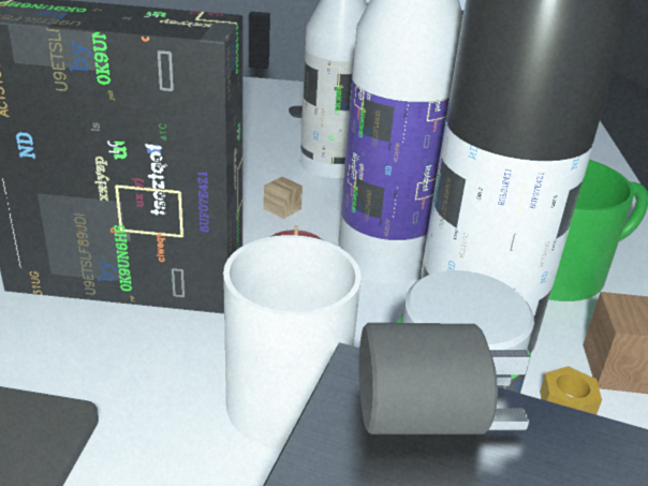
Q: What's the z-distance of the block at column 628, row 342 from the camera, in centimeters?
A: approx. 45.7 cm
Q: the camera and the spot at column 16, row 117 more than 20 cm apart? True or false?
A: true
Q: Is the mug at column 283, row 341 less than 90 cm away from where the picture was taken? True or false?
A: true
